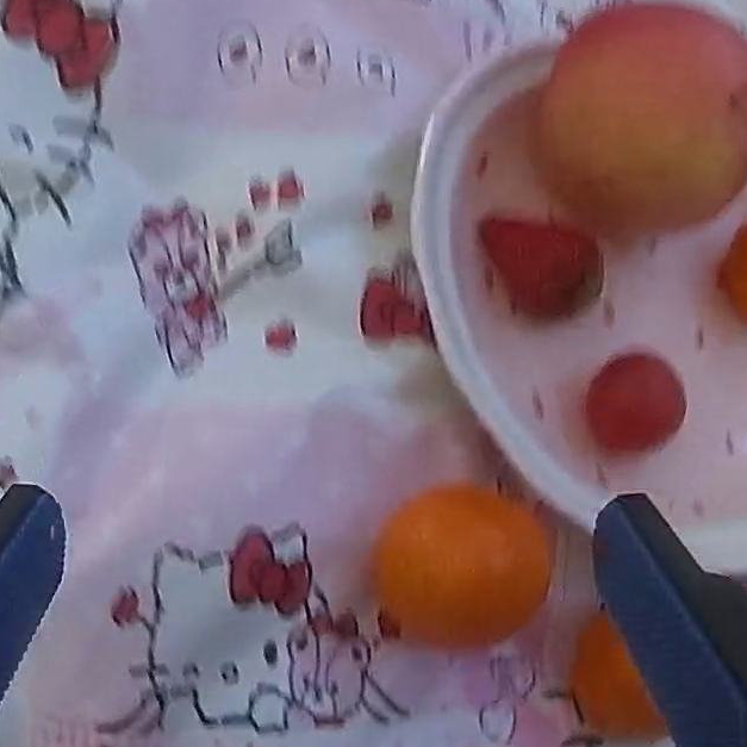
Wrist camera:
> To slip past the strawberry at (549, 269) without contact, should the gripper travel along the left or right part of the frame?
left
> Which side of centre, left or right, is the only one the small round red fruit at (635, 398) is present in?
right
